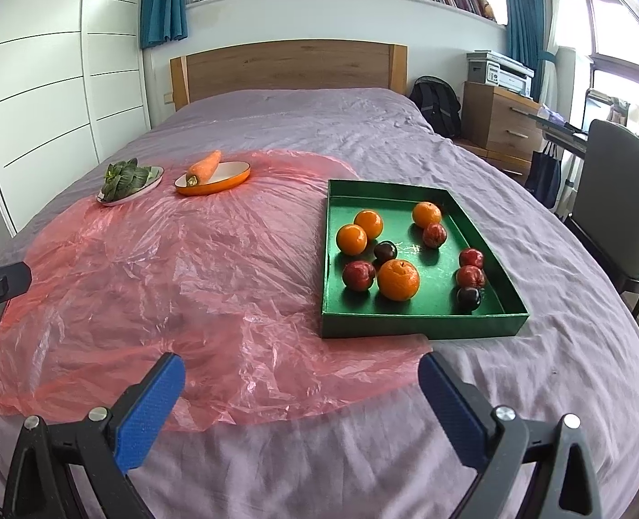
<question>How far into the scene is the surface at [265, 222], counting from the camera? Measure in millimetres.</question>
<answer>392 mm</answer>
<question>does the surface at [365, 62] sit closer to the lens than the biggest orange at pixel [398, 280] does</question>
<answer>no</answer>
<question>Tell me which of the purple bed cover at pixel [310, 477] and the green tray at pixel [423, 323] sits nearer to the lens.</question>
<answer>the purple bed cover</answer>
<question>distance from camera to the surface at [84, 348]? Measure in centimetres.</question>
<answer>20.8 cm</answer>
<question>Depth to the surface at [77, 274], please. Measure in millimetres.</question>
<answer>303 mm</answer>
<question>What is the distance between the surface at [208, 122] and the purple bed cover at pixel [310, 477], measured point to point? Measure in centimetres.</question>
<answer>138.9 cm</answer>
